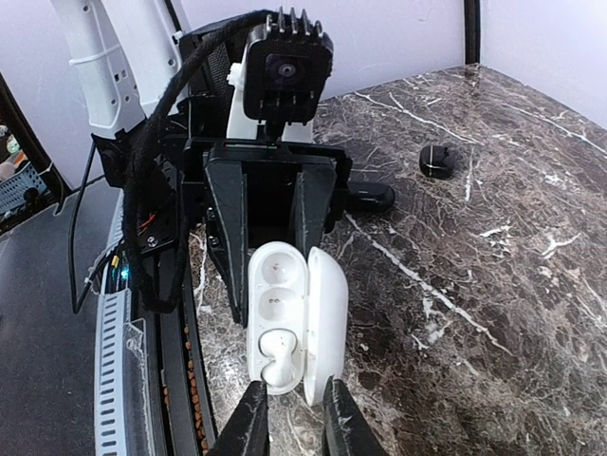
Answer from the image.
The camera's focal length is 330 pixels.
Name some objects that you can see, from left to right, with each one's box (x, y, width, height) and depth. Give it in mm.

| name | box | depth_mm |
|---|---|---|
| blue plastic basket | [0, 163, 46, 55] | 575 |
| black plastic object | [24, 187, 16, 18] | 592 |
| black plastic object | [244, 8, 89, 134] | 120 |
| black plastic object | [419, 145, 36, 35] | 365 |
| black plastic object | [464, 0, 17, 65] | 622 |

